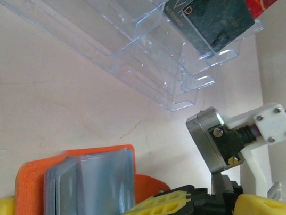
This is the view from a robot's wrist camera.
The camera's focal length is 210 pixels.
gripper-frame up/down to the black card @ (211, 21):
up by 0.077 m
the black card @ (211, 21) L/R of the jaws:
right
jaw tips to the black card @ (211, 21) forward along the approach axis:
0.145 m
